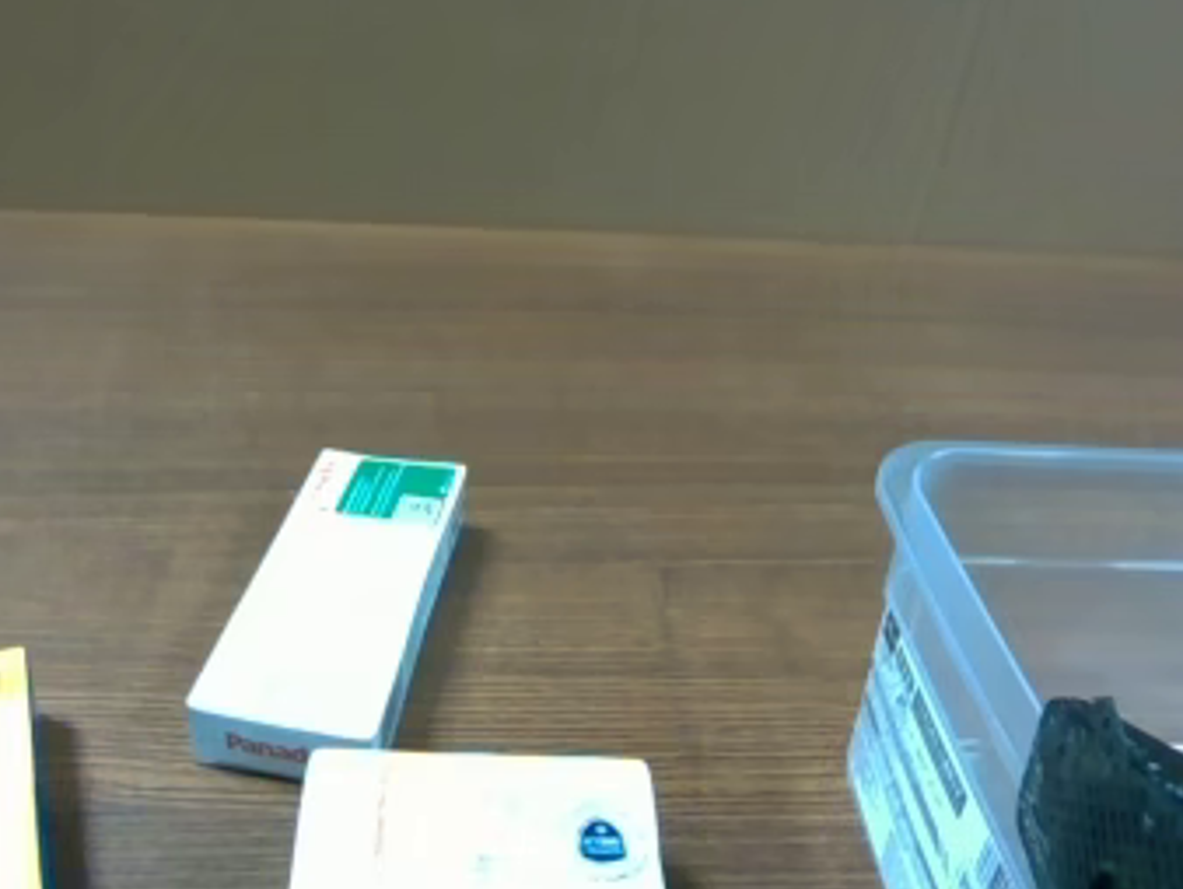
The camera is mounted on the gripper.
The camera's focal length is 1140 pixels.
I'd like the distance from the camera to the white box seen at column 309, row 670. (Unit: centimeters) Reply in plain English. The white box seen at column 309, row 670 lies at roughly 30.0 cm from the camera.
Jaw opening for the white box seen at column 309, row 670 in centimeters? Reply in plain English. A gripper closing on the white box seen at column 309, row 670 needs an opening of about 5.1 cm.
